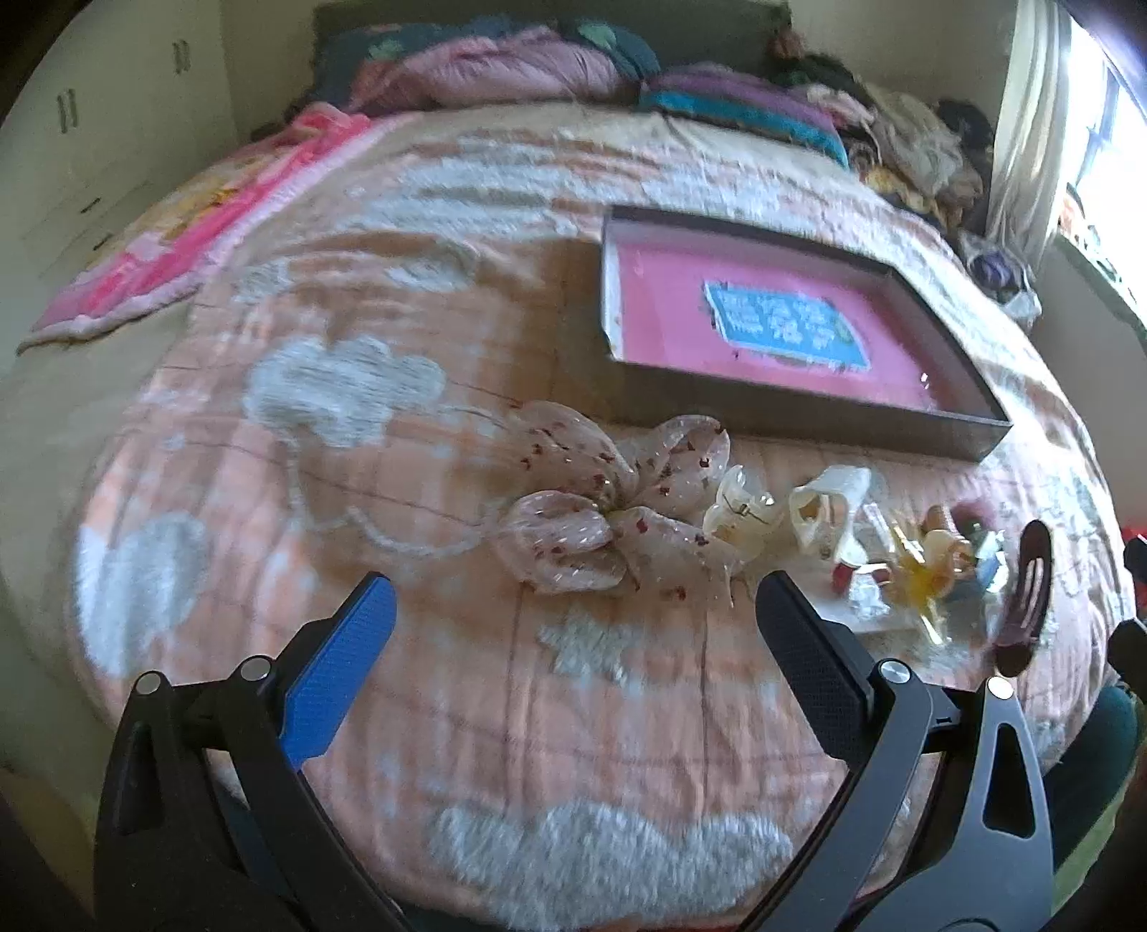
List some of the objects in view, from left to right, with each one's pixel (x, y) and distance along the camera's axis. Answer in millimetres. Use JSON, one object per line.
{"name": "sheer ribbon bow", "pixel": [596, 517], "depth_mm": 164}
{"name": "pink cardboard box", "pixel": [758, 330], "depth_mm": 280}
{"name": "blue paper card", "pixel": [811, 330], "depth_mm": 288}

